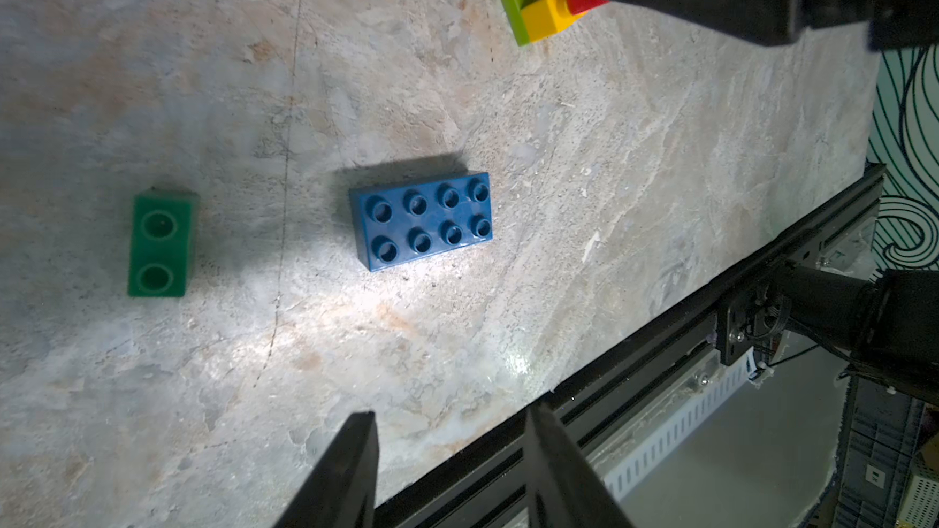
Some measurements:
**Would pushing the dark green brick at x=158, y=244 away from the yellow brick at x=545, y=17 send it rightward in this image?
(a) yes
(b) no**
b

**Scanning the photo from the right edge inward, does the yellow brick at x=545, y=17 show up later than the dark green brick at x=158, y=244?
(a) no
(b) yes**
a

